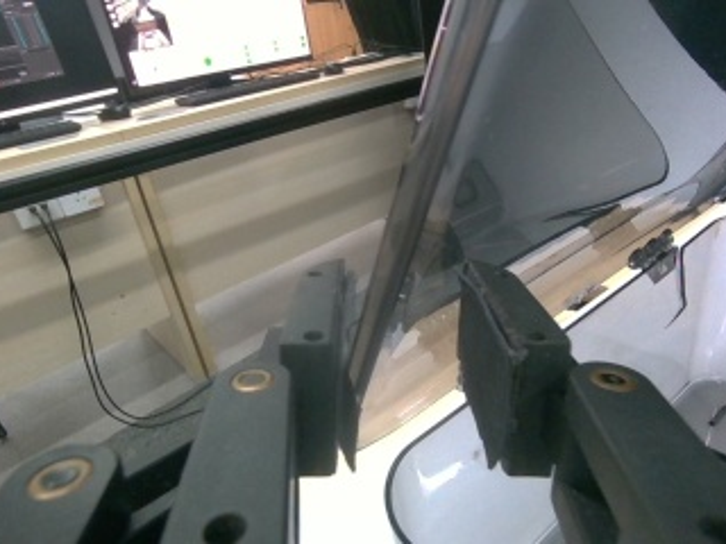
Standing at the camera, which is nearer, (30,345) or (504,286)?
(504,286)

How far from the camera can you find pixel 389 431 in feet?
0.43

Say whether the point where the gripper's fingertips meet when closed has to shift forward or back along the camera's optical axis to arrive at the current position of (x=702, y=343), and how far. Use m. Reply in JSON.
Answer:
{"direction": "forward", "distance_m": 0.146}

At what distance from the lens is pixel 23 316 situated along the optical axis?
3.556ft

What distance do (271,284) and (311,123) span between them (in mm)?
986

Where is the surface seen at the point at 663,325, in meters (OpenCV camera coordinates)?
(0.138, 0.025, 0.226)

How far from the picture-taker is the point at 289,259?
152.8 cm

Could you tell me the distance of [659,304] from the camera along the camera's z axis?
0.710ft

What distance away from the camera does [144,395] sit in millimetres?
1409

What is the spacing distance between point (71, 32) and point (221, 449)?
1.56 metres

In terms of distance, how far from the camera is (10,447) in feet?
4.26

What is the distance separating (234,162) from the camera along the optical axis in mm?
1319

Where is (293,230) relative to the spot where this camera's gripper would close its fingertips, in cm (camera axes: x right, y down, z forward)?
(-22.0, -13.6, 139.1)

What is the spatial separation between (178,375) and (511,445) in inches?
60.51

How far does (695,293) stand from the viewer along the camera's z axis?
237 mm

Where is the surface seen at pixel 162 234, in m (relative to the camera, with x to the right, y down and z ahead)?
(-0.512, -0.095, 1.246)

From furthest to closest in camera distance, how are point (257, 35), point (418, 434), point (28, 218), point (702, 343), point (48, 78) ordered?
point (257, 35) → point (48, 78) → point (28, 218) → point (702, 343) → point (418, 434)

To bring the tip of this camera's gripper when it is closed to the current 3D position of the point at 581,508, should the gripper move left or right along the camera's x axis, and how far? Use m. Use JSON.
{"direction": "right", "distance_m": 0.022}

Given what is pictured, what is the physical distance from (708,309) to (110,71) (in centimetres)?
150.8

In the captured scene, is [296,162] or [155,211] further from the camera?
[296,162]

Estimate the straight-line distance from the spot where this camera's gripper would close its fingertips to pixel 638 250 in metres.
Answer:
0.14

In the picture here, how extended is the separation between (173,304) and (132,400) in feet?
1.07

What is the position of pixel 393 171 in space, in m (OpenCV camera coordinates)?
(0.103, -0.343, 1.679)

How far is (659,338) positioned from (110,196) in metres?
1.18

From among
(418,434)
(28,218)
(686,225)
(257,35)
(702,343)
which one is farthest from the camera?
(257,35)

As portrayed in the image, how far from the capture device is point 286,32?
62.30 inches

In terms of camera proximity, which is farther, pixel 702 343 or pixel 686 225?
pixel 702 343
